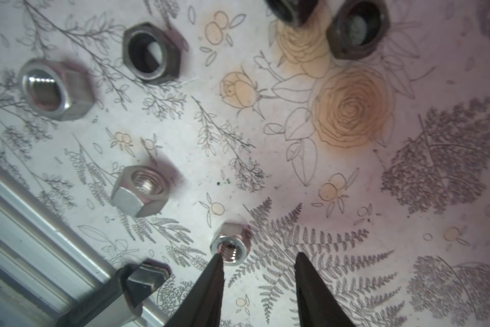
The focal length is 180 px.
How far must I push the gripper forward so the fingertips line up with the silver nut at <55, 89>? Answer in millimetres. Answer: 32 mm
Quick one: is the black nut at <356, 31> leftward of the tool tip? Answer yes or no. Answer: no
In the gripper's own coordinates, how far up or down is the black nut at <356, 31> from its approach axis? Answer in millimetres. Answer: up: 99 mm
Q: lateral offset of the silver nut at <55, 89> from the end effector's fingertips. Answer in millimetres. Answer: left: 96 mm
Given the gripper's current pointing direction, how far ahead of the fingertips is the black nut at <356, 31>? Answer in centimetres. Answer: 3.7 cm
